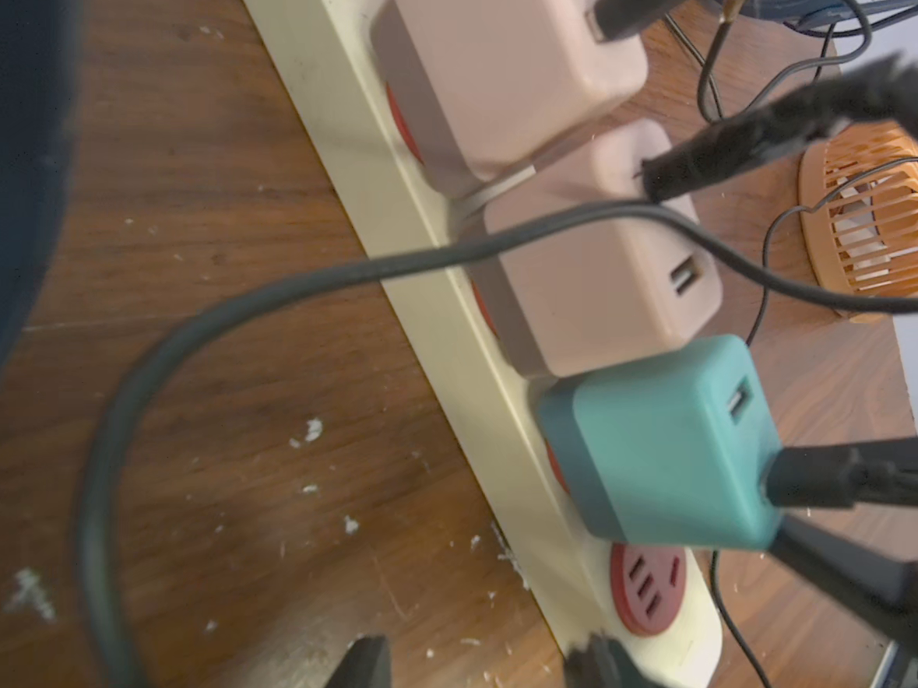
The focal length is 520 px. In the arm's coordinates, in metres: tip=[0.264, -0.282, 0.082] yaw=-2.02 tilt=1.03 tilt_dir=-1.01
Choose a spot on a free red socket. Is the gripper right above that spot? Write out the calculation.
Free red socket: pixel (648, 587)
Going straight down, the gripper lands at: (336, 617)
Error right in the image ≈ 0.080 m
Error up in the image ≈ 0.004 m
Image right, in the arm's axes = (cos(yaw), sin(yaw)) = (cos(-2.02), sin(-2.02)) = (-0.434, -0.901)
Image up, in the arm's axes = (-sin(yaw), cos(yaw)) = (0.901, -0.434)
Move = error right × image right + error up × image up = 0.080 × (-0.434, -0.901) + 0.004 × (0.901, -0.434) = (-0.031, -0.074) m
Target = tip + move = (0.264, -0.282) + (-0.031, -0.074) = (0.233, -0.356) m
Distance to move = √((-0.031)² + (-0.074)²) = 0.080 m
Lined up (within 0.02 m)? 0.080 ≥ 0.02, so no
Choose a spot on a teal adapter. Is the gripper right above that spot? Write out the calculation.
Teal adapter: pixel (656, 442)
Going straight down, the gripper lands at: (336, 617)
Error right in the image ≈ 0.042 m
Error up in the image ≈ 0.037 m
Image right, in the arm's axes = (cos(yaw), sin(yaw)) = (cos(-2.02), sin(-2.02)) = (-0.434, -0.901)
Image up, in the arm's axes = (-sin(yaw), cos(yaw)) = (0.901, -0.434)
Move = error right × image right + error up × image up = 0.042 × (-0.434, -0.901) + 0.037 × (0.901, -0.434) = (0.015, -0.054) m
Target = tip + move = (0.264, -0.282) + (0.015, -0.054) = (0.279, -0.336) m
Distance to move = √(0.015² + (-0.054)²) = 0.056 m
Lined up (within 0.02 m)? 0.056 ≥ 0.02, so no
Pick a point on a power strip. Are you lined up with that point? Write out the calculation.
Power strip: pixel (300, 6)
Going straight down, the gripper lands at: (336, 617)
Error right in the image ≈ -0.041 m
Error up in the image ≈ 0.136 m
Image right, in the arm's axes = (cos(yaw), sin(yaw)) = (cos(-2.02), sin(-2.02)) = (-0.434, -0.901)
Image up, in the arm's axes = (-sin(yaw), cos(yaw)) = (0.901, -0.434)
Move = error right × image right + error up × image up = -0.041 × (-0.434, -0.901) + 0.136 × (0.901, -0.434) = (0.140, -0.022) m
Target = tip + move = (0.264, -0.282) + (0.140, -0.022) = (0.404, -0.304) m
Distance to move = √(0.140² + (-0.022)²) = 0.142 m
Lined up (within 0.02 m)? 0.142 ≥ 0.02, so no
